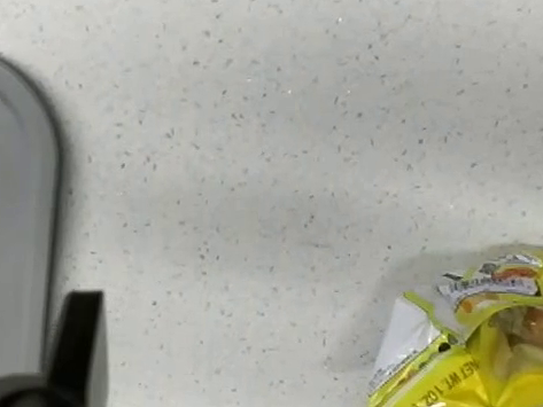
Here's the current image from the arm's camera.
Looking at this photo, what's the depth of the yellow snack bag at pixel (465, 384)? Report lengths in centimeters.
40.2 cm
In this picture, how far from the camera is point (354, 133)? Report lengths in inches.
17.3 in
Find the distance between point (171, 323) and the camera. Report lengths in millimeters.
478 mm
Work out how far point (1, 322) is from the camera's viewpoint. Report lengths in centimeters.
47.0 cm
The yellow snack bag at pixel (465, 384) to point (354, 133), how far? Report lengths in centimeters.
13.5 cm
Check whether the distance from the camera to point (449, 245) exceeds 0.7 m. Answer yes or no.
no
